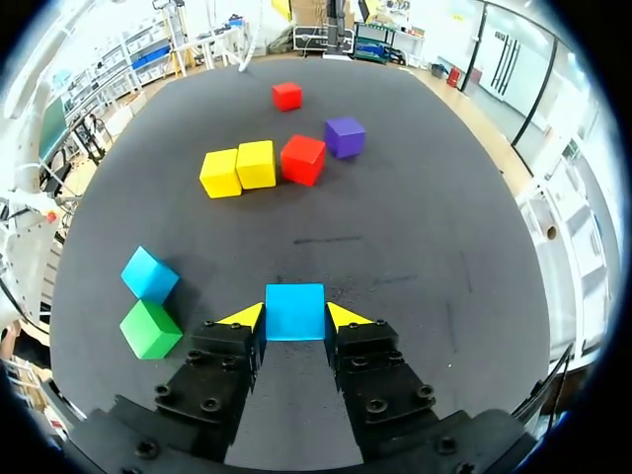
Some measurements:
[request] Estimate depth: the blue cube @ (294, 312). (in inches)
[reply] 3.9 in.
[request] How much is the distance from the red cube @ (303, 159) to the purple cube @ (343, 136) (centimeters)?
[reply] 5.2 cm.
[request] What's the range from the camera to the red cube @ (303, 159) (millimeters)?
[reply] 161 mm.
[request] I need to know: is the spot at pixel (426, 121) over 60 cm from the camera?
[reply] No.
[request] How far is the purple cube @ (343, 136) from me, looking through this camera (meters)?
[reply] 0.180 m.
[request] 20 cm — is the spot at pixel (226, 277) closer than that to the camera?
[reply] Yes.
